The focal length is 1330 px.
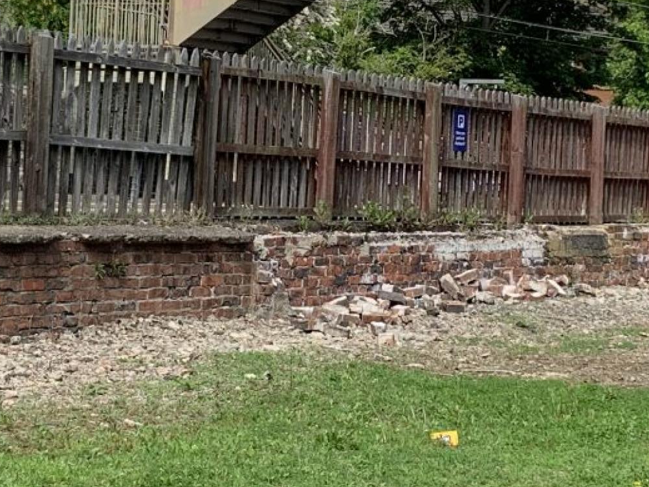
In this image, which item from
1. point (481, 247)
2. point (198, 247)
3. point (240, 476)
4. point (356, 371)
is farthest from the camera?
point (481, 247)

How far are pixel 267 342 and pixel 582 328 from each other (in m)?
3.87

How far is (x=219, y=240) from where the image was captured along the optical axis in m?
11.5

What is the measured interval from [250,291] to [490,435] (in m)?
4.53

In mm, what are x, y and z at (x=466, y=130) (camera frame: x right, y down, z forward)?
(1580, -1253, 14672)

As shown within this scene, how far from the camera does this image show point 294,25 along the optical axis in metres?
33.9

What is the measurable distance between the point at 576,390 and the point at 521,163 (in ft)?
21.1

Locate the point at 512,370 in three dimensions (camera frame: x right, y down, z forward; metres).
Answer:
(1.50, 1.00, 10.55)

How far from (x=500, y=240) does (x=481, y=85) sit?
13001mm

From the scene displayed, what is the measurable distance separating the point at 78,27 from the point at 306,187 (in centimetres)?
1361

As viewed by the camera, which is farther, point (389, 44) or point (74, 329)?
point (389, 44)

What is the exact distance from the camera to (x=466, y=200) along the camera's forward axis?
1477cm

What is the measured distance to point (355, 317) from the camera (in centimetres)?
1219

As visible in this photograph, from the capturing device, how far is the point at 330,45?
32.8m

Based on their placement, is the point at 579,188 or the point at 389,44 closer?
the point at 579,188

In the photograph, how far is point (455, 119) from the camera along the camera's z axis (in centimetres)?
1455

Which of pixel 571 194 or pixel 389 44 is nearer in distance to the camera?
pixel 571 194

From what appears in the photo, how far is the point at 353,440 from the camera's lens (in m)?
7.35

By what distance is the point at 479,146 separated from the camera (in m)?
14.9

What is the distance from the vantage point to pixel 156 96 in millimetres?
11456

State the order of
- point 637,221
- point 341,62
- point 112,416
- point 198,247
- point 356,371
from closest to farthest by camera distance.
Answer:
point 112,416
point 356,371
point 198,247
point 637,221
point 341,62

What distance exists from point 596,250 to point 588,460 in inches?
367

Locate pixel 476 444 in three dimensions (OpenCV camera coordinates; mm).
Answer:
(852, 1125, 7455)
